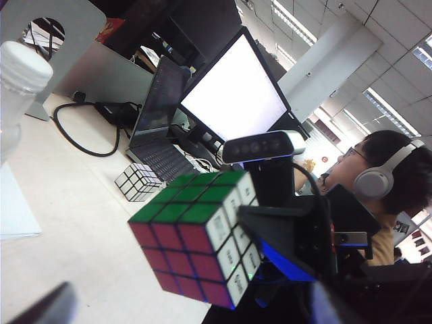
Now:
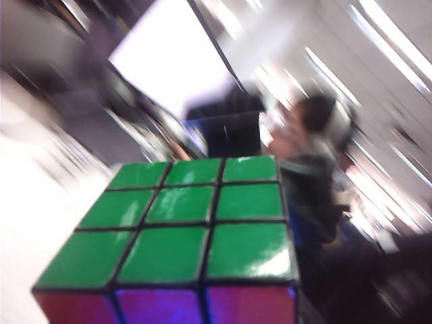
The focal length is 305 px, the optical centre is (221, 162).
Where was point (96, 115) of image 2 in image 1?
[166, 149]
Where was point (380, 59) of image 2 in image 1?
out of view
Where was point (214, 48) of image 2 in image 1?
[275, 89]
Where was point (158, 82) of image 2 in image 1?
[221, 121]
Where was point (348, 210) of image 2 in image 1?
moved
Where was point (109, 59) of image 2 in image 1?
[181, 100]
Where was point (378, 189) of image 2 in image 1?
out of view
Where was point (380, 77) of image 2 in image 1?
out of view
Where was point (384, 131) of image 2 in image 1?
out of view
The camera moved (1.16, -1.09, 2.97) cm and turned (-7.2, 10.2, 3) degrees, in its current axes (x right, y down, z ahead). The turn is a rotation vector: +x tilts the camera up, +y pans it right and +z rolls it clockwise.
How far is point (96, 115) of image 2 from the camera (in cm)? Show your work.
Match in image 1: (166, 149)
Lens distortion: small
Without the rotation = (166, 149) rotated by (7.2, -10.2, -3) degrees = (105, 113)
Shift in x = 105 − 96 = 9 px, too small to triangulate
Depth by eye ≈ 94.2 cm
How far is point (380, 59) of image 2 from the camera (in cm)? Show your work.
Match in image 1: out of view, so can't triangulate
Depth by eye ≈ 343.5 cm
